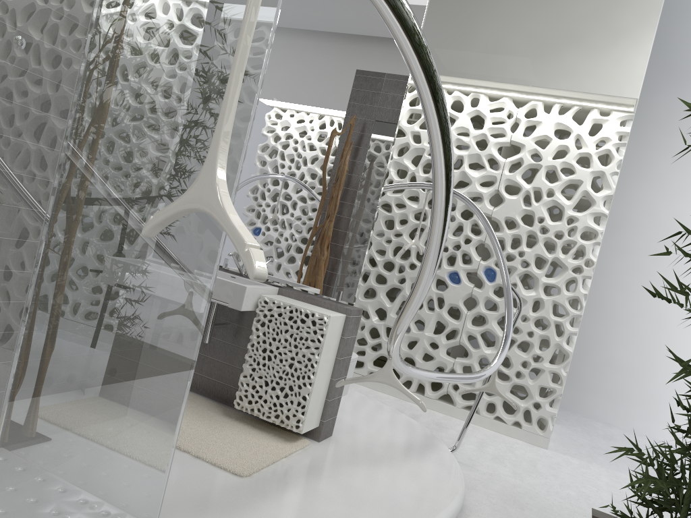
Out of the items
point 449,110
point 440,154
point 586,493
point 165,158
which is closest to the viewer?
point 440,154

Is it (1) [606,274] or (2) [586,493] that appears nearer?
(2) [586,493]

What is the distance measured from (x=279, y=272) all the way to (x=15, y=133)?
8.14 feet

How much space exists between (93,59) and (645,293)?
7164mm

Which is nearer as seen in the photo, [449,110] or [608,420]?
[449,110]

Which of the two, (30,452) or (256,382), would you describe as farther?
(256,382)

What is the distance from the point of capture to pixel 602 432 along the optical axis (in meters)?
6.72

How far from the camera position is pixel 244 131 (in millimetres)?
2213

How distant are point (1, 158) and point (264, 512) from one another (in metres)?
1.82

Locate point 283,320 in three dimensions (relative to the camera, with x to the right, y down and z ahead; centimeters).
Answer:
(-37, 36, 354)

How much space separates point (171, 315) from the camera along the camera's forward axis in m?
2.07

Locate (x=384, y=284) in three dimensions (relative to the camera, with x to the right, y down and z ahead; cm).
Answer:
(40, 27, 612)

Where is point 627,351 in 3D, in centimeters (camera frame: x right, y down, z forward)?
(341, 112, 725)

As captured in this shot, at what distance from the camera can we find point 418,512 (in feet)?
9.96

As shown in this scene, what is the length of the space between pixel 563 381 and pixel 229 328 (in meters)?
3.14

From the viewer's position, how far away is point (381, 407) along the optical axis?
191 inches

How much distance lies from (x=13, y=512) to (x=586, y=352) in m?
6.98

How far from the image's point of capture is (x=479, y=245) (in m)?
6.01

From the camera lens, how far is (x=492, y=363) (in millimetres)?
3830

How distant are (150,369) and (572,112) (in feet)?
15.6

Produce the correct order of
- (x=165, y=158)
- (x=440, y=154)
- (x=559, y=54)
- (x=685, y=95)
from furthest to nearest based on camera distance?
(x=685, y=95), (x=559, y=54), (x=165, y=158), (x=440, y=154)

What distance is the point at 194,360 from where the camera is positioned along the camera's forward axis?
227 cm

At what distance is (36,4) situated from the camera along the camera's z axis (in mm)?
1603
